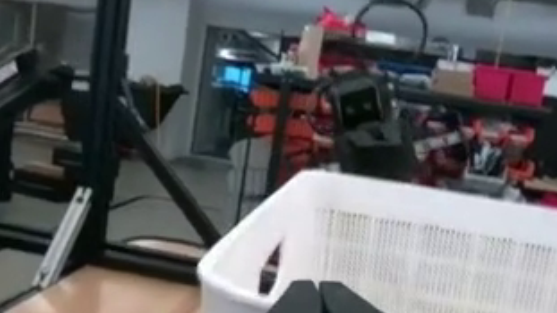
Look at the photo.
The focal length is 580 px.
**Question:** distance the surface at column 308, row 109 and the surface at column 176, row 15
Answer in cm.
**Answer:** 279.0 centimeters

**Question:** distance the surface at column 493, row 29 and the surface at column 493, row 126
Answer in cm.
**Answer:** 244.9 centimeters

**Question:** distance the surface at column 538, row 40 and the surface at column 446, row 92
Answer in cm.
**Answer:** 245.2 centimeters

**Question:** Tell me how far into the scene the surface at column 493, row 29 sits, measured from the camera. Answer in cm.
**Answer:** 429.4 centimeters

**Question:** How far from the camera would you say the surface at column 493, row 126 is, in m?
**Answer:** 2.114 meters

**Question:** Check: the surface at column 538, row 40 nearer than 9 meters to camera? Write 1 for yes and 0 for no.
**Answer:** 1

